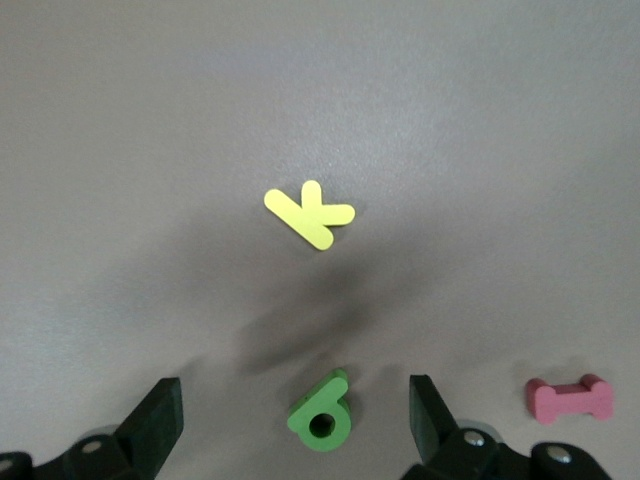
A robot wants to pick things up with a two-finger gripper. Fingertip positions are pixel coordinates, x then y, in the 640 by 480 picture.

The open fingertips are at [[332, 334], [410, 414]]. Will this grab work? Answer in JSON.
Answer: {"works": false, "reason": "misses"}

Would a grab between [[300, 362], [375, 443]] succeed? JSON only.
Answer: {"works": true}

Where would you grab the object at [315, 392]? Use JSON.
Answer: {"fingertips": [[293, 372], [365, 448]]}

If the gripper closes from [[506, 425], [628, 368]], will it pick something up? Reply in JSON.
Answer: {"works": true}

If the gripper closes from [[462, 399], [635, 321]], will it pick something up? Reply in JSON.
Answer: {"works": false, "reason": "slips"}

